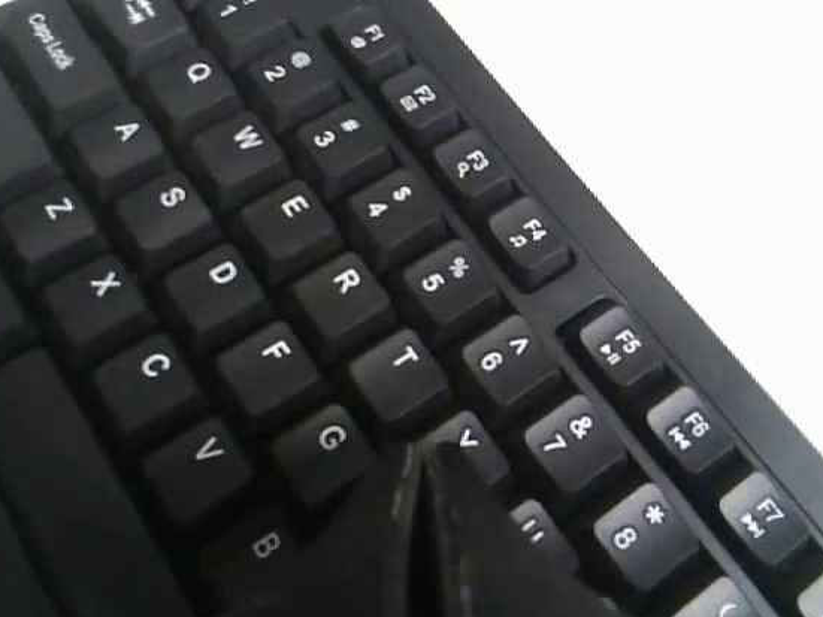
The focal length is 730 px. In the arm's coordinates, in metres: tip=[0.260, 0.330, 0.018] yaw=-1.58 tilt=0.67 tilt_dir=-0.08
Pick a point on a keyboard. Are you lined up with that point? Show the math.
Keyboard: pixel (257, 242)
Spot straight below the gripper: (418, 536)
Offset right in the picture ≈ -0.031 m
Offset up in the picture ≈ 0.054 m
Picture right, in the arm's axes = (cos(yaw), sin(yaw)) = (cos(-1.58), sin(-1.58)) = (-0.009, -1.000)
Picture up, in the arm's axes = (-sin(yaw), cos(yaw)) = (1.000, -0.009)
Move = offset right * picture right + offset up * picture up = -0.031 * (-0.009, -1.000) + 0.054 * (1.000, -0.009) = (0.054, 0.031) m
Goal = tip + move = (0.260, 0.330) + (0.054, 0.031) = (0.314, 0.361) m
Distance to move = sqrt(0.054^2 + 0.031^2) = 0.062 m
Lined up (within 0.02 m)? 0.062 >= 0.02, so no
